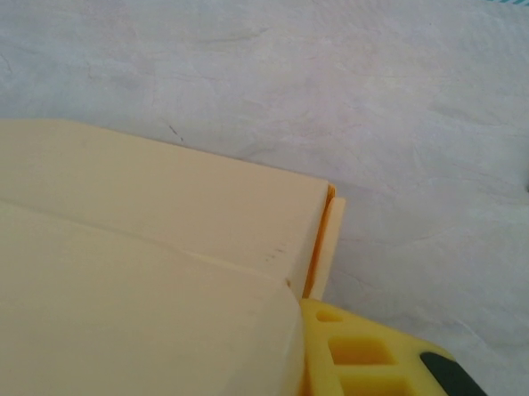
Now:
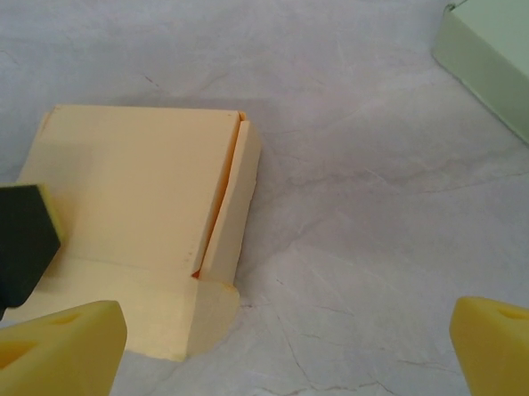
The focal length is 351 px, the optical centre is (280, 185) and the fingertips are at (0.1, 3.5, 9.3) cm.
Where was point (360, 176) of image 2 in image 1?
[447, 327]
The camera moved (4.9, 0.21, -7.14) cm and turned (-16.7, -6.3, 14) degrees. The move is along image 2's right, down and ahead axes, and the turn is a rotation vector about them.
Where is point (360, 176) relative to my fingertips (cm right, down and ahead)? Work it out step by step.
Same point in image 1: (447, 327)
Lens distortion: small
Corrected for the turn = (447, 327) rotated by (16.7, 6.3, -14) degrees = (504, 175)
Parallax in x = 504 - 360 = 144 px
Pixels from centre = 504 - 280 = 224 px
Depth = (focal length * move right - pixels from centre * move ahead) / parallax = (351 * 4.9 - 224 * (-7.14)) / 144 = (1719.9 - (-1599.36)) / 144 = 3319.26 / 144 = 23.1 cm
Right of the camera = (x - centre x) * depth / focal length = (360 - 280) * 23.1 / 351 = 5.3 cm
Down from the camera = (y - centre y) * depth / focal length = (176 - 185) * 23.1 / 351 = -0.6 cm
Offset = (right, down, depth) - fingertips = (5.3, -0.6, 23.1) - (0.1, 3.5, 9.3) = (5.2, -4.1, 13.8) cm
Between the fingers? no
